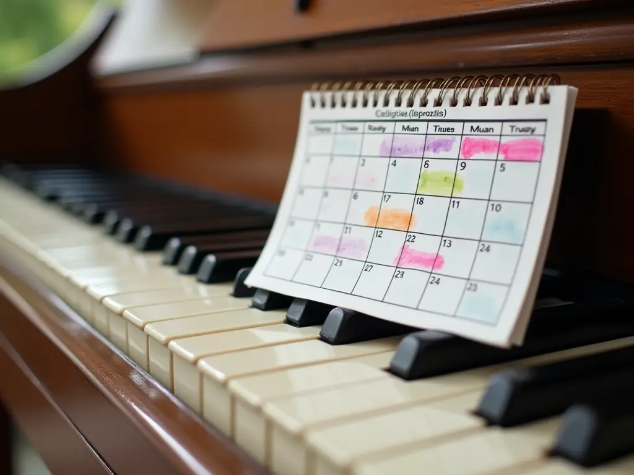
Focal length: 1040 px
Would a 100 mm slot accommodate the spiral bound calendar at (424, 200) widthwise? (Y/N)
Answer: N
Would a 300 mm slot accommodate the calendar grid at (359, 223) widthwise? (Y/N)
Answer: Y
Would a 9 mm slot accommodate the calendar cell at (482, 301) widthwise? (Y/N)
Answer: N
how long is the thing, the metal spiral coil at (426, 87)
Reply in plain English.
Answer: I'd guess 124 mm.
